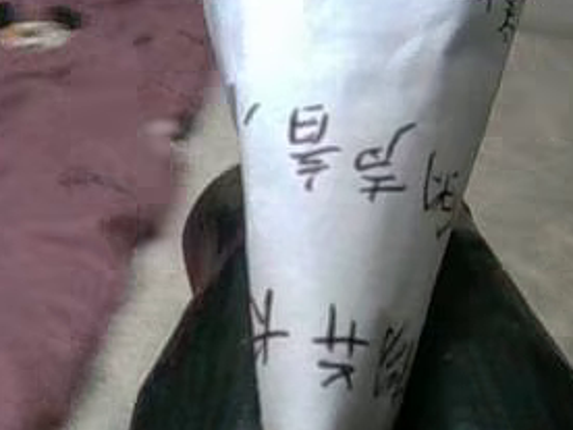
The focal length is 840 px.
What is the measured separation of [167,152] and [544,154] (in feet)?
1.439

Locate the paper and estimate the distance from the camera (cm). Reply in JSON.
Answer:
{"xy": [362, 44], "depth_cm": 5.8}

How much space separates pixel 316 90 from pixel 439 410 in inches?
0.97

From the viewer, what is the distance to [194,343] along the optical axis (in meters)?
0.067

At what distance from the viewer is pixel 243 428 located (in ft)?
0.198

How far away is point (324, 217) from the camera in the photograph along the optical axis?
0.058m

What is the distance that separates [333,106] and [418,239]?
1.1cm

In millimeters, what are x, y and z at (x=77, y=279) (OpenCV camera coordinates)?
(-173, 53, 697)

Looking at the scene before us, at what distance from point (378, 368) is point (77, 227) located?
0.708 m

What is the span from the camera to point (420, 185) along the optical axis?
0.059m

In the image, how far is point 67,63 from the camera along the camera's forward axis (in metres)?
1.017

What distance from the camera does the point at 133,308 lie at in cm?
70.6

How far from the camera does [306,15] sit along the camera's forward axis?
0.195 ft

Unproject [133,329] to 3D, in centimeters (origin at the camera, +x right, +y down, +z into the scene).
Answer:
(-12.4, 9.2, 68.5)

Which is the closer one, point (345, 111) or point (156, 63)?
point (345, 111)

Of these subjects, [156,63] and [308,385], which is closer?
[308,385]

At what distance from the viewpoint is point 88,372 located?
63.8 centimetres
